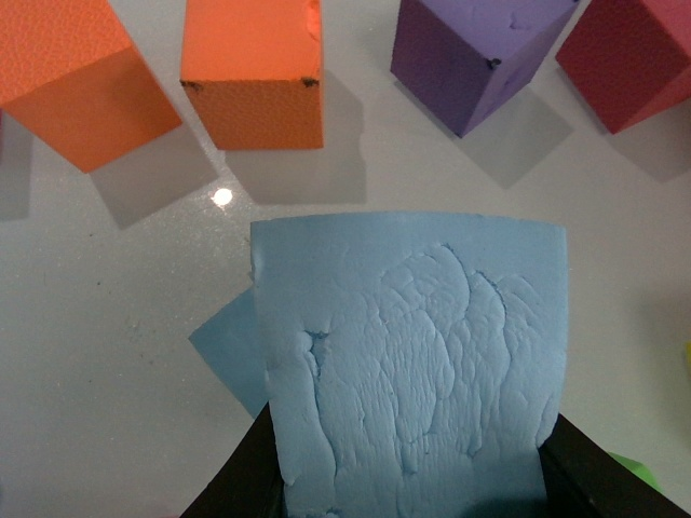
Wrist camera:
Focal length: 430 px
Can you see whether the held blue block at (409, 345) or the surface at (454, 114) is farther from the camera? surface at (454, 114)
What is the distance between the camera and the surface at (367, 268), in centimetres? 7.4
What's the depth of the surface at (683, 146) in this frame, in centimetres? 24.8
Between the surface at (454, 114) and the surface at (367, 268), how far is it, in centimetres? 18.7
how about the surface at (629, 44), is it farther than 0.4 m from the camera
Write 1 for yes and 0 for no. 0
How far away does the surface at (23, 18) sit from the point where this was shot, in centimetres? 18.5
